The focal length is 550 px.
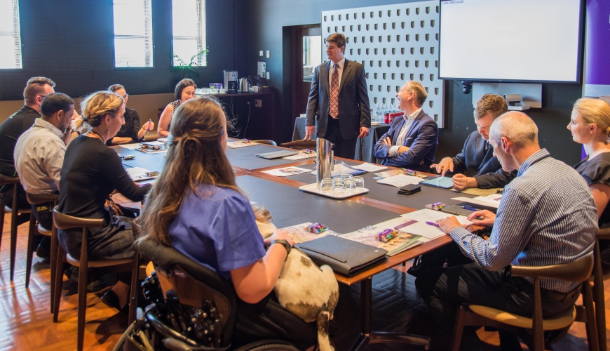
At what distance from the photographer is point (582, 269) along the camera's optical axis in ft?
6.43

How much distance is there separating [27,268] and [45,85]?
139 cm

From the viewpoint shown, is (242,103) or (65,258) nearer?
(65,258)

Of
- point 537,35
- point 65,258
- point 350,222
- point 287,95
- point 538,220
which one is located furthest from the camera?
point 287,95

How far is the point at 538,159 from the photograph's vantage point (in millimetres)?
2174

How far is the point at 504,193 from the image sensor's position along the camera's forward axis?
2.12m

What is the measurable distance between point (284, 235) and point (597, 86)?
393cm

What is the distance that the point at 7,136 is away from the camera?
154 inches

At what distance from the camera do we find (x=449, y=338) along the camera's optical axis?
2.88m

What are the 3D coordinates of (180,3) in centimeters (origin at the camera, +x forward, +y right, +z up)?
(866, -194, 269)

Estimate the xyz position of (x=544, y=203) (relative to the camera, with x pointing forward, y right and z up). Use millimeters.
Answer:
(2020, 872, -103)

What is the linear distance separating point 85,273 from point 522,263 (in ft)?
6.73

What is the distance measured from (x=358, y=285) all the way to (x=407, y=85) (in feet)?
5.27

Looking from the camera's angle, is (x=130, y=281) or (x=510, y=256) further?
(x=130, y=281)

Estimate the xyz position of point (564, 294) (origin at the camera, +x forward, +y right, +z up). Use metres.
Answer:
(2.15, 1.01, -0.46)

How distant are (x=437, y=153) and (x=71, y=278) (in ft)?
14.9

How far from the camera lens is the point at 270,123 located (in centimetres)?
901

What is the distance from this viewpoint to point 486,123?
339 centimetres

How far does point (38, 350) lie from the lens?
284cm

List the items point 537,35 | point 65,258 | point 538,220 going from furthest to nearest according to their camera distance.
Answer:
1. point 537,35
2. point 65,258
3. point 538,220

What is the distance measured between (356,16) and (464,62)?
178 cm

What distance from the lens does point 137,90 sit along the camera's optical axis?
8312mm

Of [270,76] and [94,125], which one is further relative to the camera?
[270,76]
